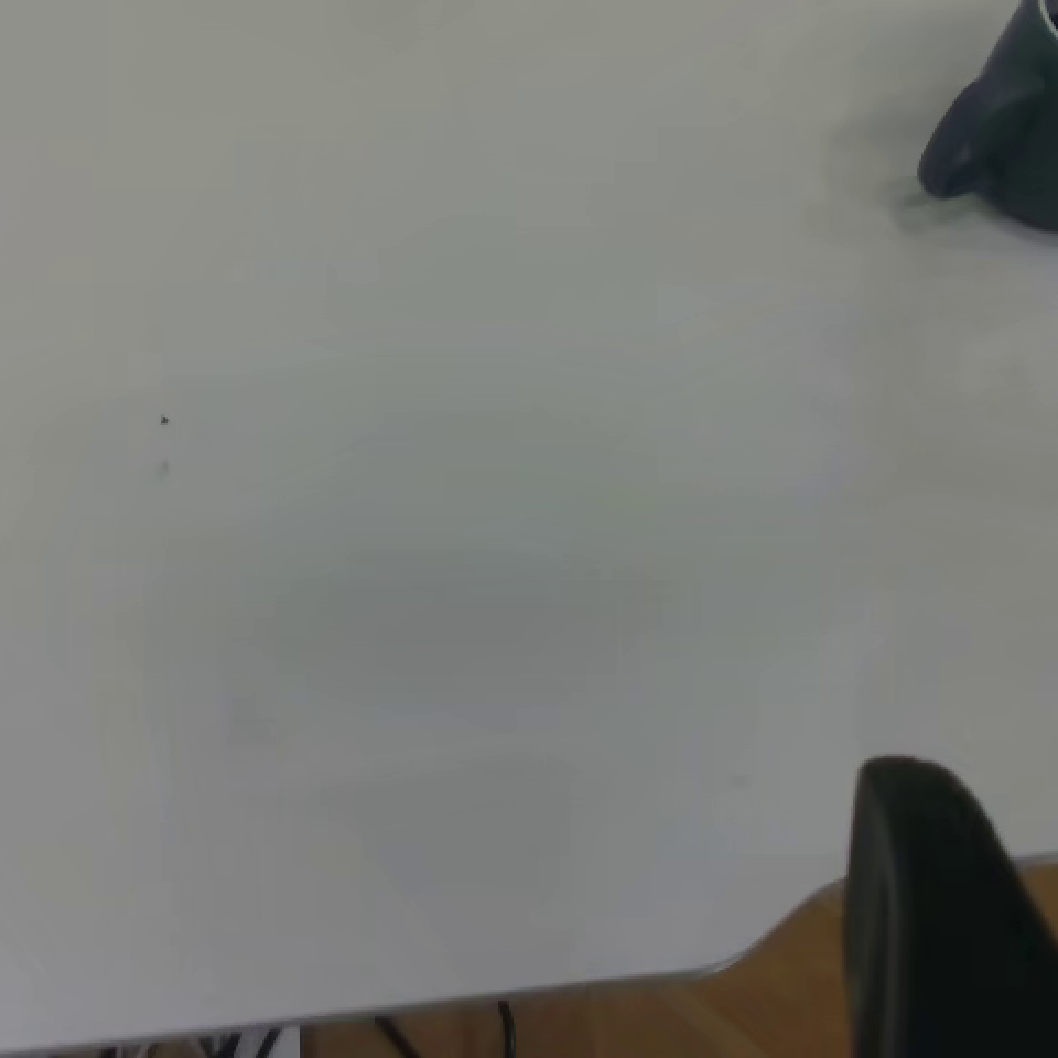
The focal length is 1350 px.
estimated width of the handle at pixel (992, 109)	3 cm
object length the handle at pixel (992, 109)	6 cm
